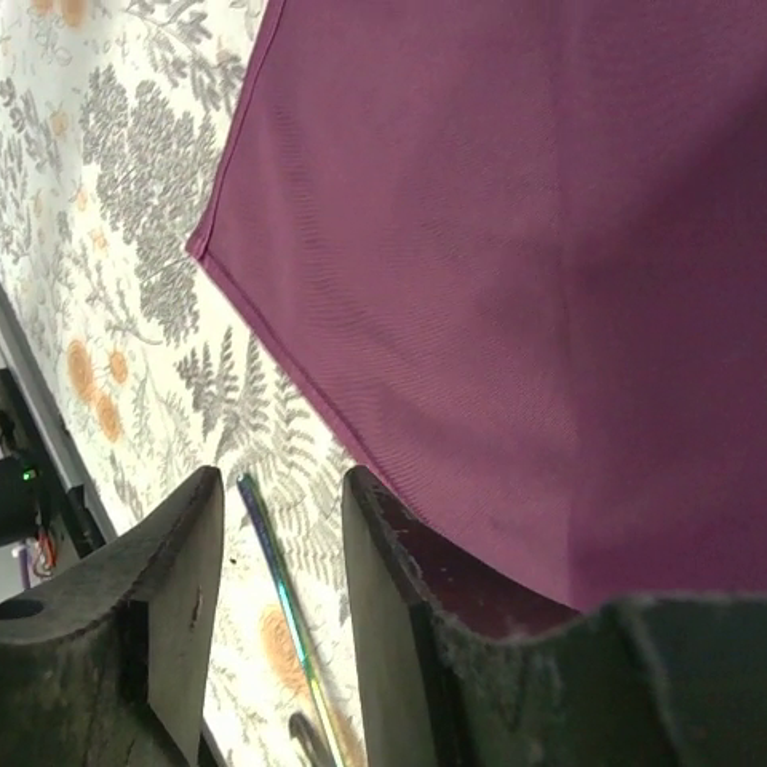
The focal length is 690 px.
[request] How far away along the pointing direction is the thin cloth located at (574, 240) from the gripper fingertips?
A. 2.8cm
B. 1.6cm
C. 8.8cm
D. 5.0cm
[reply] D.
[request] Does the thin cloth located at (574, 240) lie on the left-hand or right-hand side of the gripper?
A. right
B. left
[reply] A.
